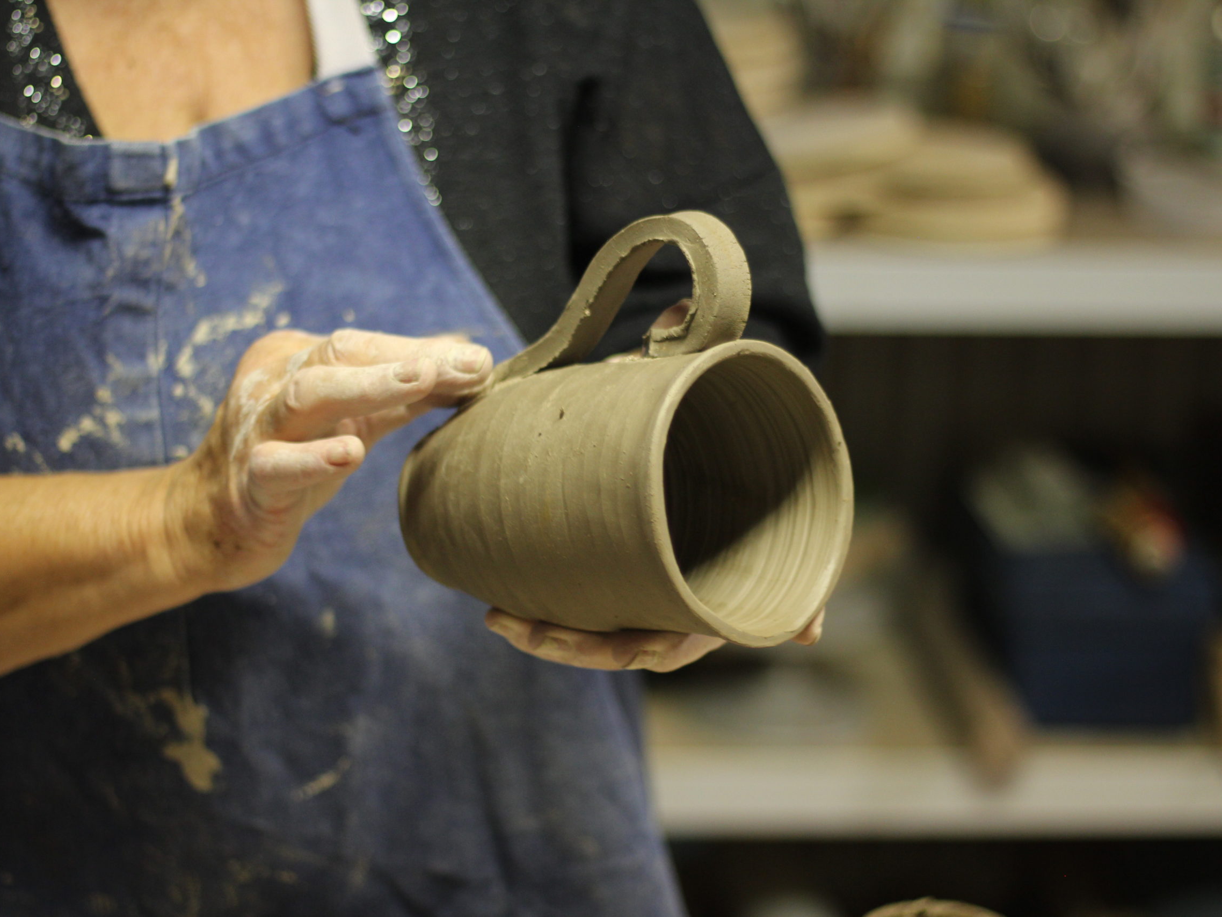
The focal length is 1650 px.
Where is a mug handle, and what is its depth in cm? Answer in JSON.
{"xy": [622, 274], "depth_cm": 54.8}
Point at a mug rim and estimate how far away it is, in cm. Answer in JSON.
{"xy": [663, 507], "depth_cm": 49.8}
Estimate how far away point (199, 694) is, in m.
0.67
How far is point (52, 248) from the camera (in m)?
0.65
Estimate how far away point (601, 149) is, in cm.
67.8
